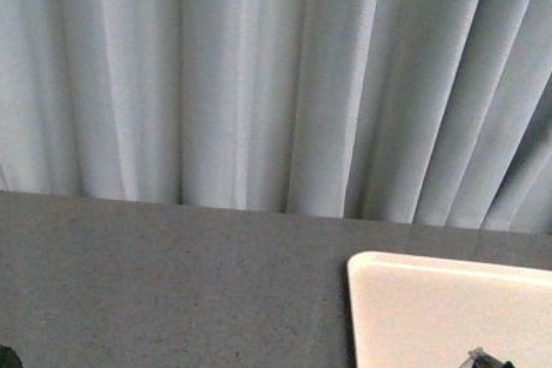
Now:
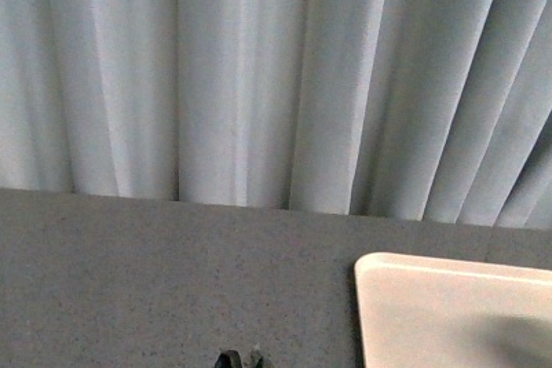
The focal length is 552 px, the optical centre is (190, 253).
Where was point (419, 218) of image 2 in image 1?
[409, 221]
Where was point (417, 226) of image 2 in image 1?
[408, 229]
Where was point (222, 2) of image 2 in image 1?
[224, 17]
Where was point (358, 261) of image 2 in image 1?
[351, 259]
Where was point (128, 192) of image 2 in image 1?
[134, 196]
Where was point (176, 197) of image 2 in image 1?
[180, 201]
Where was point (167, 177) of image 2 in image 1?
[171, 181]
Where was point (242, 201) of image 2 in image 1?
[242, 205]
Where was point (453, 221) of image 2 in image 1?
[441, 224]
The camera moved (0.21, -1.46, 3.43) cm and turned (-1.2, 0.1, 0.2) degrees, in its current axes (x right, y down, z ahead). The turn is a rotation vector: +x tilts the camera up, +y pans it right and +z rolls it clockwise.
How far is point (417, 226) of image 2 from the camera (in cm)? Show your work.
In image 1: (408, 229)
Lens distortion: small
Without the rotation = (408, 229) rotated by (1.2, -0.1, -0.2) degrees = (407, 217)
Shift in x = 407 - 417 = -10 px
Pixels from centre = 407 - 190 = 217 px
Depth = (focal length * move right - pixels from centre * move ahead) / shift = (552 * 0.21 - 217 * 3.43) / (-10) = (115.92 - 744.31) / (-10) = -628.39 / (-10) = 62.8 cm
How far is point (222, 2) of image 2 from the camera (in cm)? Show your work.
In image 1: (224, 17)
Lens distortion: small
Without the rotation = (224, 17) rotated by (1.2, -0.1, -0.2) degrees = (222, 3)
Shift in y = 3 - 2 = 1 px, too small to triangulate
Depth ≈ 51.5 cm
